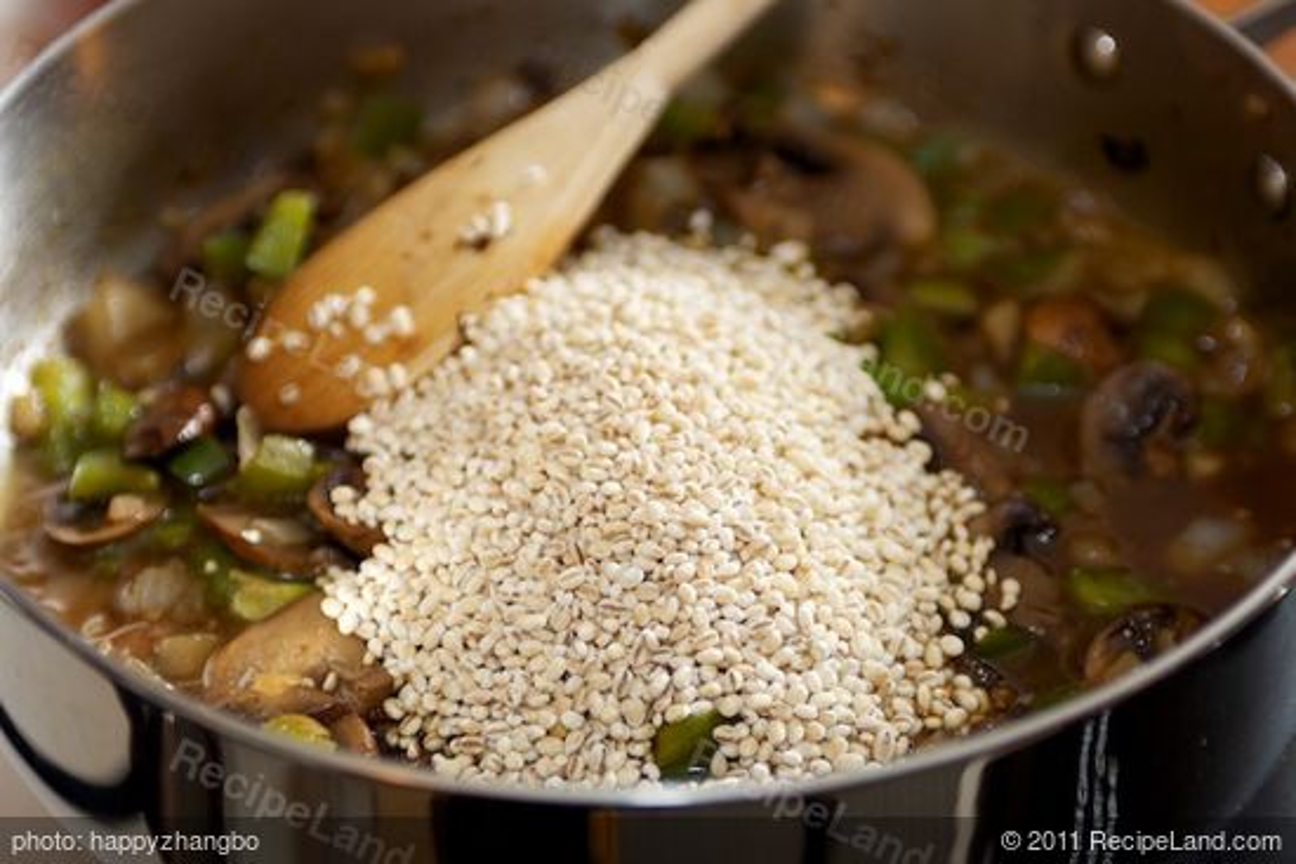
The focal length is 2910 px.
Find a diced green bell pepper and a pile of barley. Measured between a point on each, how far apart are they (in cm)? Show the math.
Diced green bell pepper: at (109, 476), depth ≈ 58.3 cm
Pile of barley: at (660, 530), depth ≈ 54.8 cm
Gap in the image plane ≈ 11.1 cm
Depth gap = 58.3 − 54.8 = 3.5 cm
Total distance = √(gap in the image plane² + depth gap²) = √(11.1² + 3.5²) = 11.6 cm
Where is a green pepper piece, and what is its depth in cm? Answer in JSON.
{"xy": [62, 410], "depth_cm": 59.6}
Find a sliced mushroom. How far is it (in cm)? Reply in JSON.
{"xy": [835, 196], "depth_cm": 64.3}
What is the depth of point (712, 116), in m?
0.660
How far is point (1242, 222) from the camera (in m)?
0.613
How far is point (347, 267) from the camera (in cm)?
60.3
